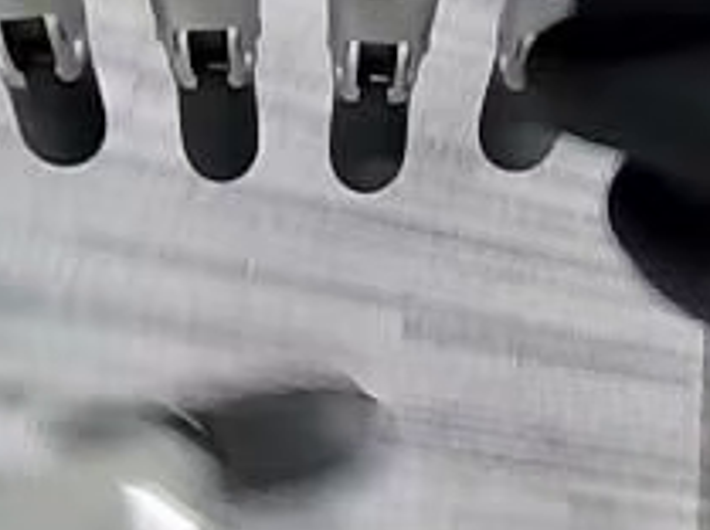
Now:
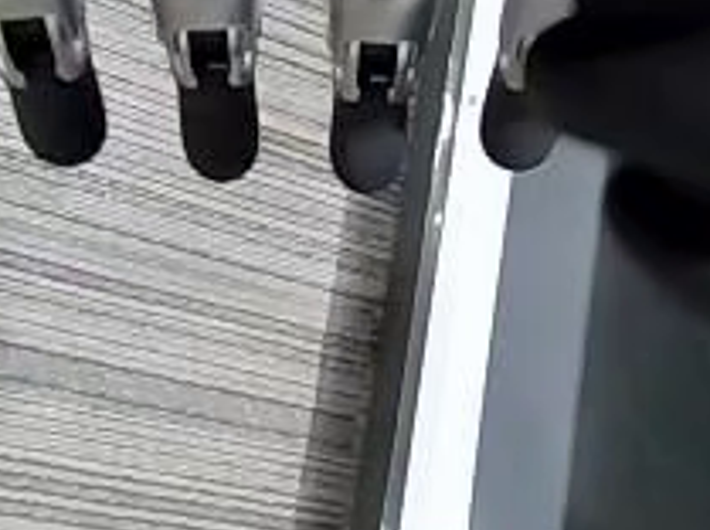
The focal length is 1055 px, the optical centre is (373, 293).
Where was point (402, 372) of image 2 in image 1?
out of view
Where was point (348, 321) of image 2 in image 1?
out of view
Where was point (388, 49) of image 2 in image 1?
on the gripper
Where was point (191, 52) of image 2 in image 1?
on the gripper
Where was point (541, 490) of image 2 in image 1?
out of view
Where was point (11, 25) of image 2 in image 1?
on the gripper
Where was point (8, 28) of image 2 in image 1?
on the gripper
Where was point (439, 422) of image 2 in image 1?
out of view
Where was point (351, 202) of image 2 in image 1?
out of view
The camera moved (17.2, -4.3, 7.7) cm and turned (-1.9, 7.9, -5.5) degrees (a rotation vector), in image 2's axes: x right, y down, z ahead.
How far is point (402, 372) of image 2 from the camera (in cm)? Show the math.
Match in image 1: out of view, so can't triangulate
Estimated depth ~ 60.8 cm
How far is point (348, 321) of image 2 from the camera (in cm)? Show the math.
Match in image 1: out of view, so can't triangulate
Estimated depth ~ 75.1 cm
